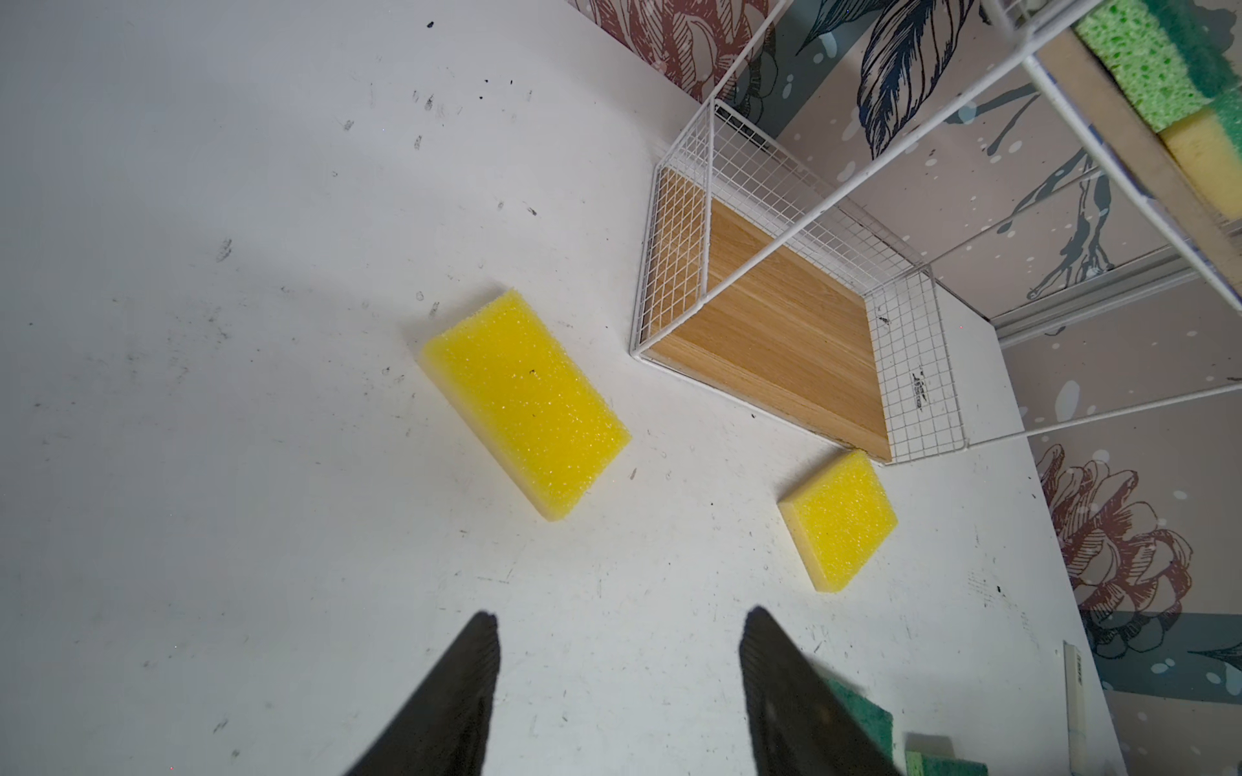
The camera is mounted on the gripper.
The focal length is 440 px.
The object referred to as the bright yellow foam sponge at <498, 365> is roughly 11.3 cm long.
